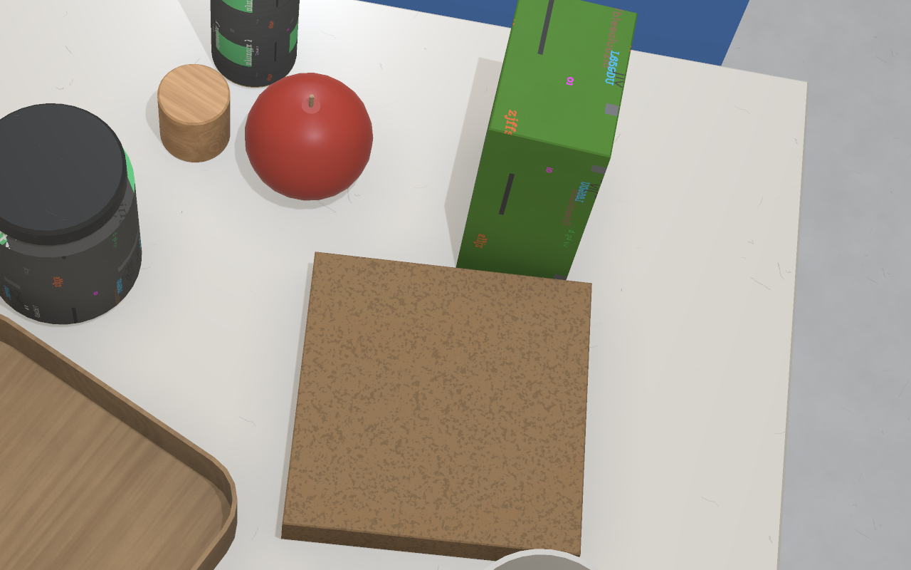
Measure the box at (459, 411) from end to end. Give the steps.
Actual size: about 16.2 cm
Opposite edges: (297, 395), (585, 425)
Size in pixels = sqrt((585 - 297)^2 + (425 - 395)^2) = 290 px
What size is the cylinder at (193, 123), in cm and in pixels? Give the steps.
Actual size: about 5.9 cm
Opposite edges: (193, 64), (193, 162)
Size in pixels = 162 - 64 = 98 px
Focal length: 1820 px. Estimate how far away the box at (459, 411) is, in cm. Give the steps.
Distance = focal length * actual size / size in pixels = 1820 * 16.2 / 290 = 101.7 cm
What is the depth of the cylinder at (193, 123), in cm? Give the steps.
Distance = focal length * actual size / size in pixels = 1820 * 5.9 / 98 = 109.6 cm
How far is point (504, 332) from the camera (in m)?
1.045
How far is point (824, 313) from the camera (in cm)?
198.8
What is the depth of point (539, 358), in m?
1.040
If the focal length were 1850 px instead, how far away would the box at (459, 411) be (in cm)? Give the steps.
Distance = focal length * actual size / size in pixels = 1850 * 16.2 / 290 = 103.3 cm
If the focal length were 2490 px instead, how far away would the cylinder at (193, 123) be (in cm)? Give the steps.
Distance = focal length * actual size / size in pixels = 2490 * 5.9 / 98 = 149.9 cm
